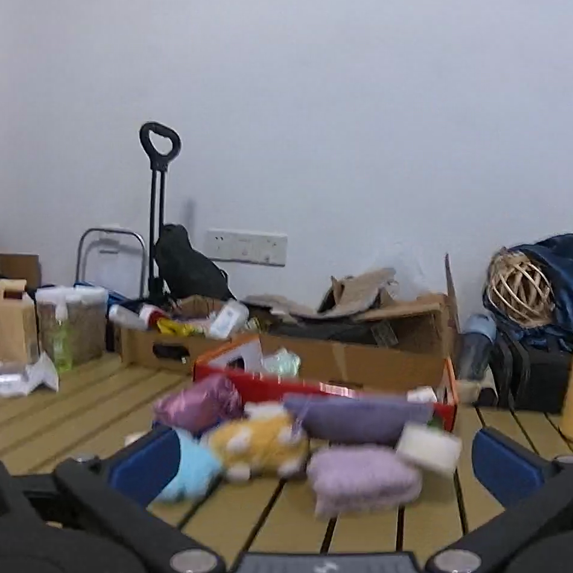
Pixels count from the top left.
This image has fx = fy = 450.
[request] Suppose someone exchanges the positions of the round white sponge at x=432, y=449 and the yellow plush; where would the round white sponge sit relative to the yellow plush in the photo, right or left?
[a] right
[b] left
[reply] [b] left
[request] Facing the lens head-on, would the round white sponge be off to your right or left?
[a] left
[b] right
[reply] [a] left
